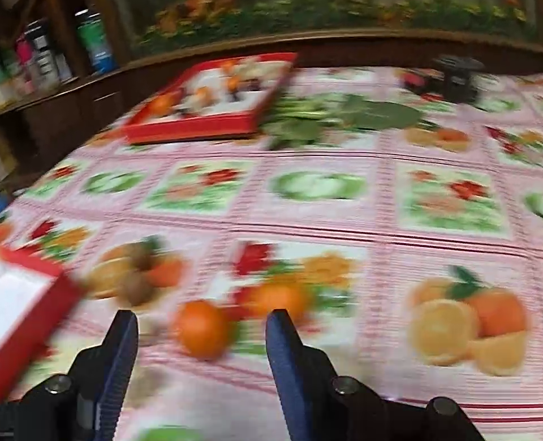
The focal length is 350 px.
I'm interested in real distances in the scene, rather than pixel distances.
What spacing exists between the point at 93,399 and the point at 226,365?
0.128 metres

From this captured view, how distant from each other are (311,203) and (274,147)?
0.117 meters

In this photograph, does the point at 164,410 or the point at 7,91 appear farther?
the point at 7,91

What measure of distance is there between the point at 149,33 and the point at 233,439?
5.055ft

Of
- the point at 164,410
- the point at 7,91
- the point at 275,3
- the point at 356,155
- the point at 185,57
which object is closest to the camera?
the point at 164,410

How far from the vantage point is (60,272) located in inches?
8.26

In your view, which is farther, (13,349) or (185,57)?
(185,57)

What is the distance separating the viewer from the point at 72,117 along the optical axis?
133.9cm

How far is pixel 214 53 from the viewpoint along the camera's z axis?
4.002ft

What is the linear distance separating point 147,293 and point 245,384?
3.77 inches

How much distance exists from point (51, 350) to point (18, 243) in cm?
17.6

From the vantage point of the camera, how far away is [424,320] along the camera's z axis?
0.190 meters

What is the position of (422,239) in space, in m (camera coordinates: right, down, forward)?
(0.113, 0.013, 0.242)

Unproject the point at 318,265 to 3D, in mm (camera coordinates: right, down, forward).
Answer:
(32, 30, 237)

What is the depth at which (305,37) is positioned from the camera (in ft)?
3.664

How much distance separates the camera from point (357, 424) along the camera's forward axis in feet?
0.212

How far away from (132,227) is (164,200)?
4.4 centimetres

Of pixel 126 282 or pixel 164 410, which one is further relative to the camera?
pixel 126 282

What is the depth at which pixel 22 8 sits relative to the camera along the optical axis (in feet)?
4.703

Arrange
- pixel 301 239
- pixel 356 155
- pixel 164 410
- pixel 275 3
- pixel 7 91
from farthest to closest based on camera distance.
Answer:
1. pixel 7 91
2. pixel 275 3
3. pixel 356 155
4. pixel 301 239
5. pixel 164 410

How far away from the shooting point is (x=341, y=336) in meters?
0.191

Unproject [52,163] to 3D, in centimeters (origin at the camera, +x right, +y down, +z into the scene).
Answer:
(-91.4, -25.4, 125.6)

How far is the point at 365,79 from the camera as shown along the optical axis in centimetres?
53.7
